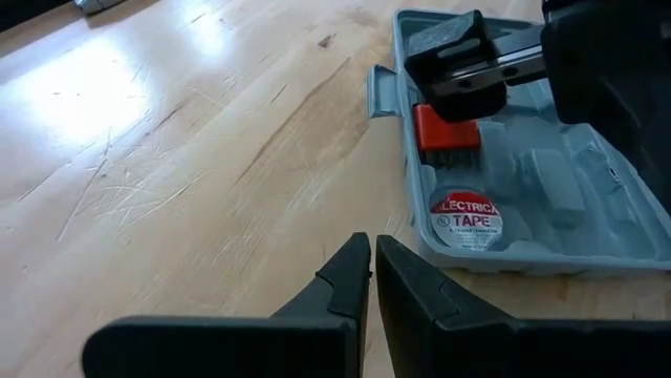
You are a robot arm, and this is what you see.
**Question:** Work out whether the surface at (306,98) or the surface at (432,200) is the more distant one.
**Answer:** The surface at (306,98).

**Question:** How far away does the surface at (351,253) sit from the point where this was shot?
**Answer:** About 91 mm.

**Question:** Looking at this photo, what's the depth of the surface at (575,265)?
**Answer:** About 156 mm.

**Question:** So how much further back is the surface at (653,230) than the surface at (457,292), then?
**Answer:** About 100 mm.

**Question:** Tell me how far into the scene the surface at (585,81) sits, measured from the camera.
**Answer:** About 132 mm.

**Question:** How far is the surface at (585,81) located from the surface at (457,292)?
**Answer:** About 116 mm.

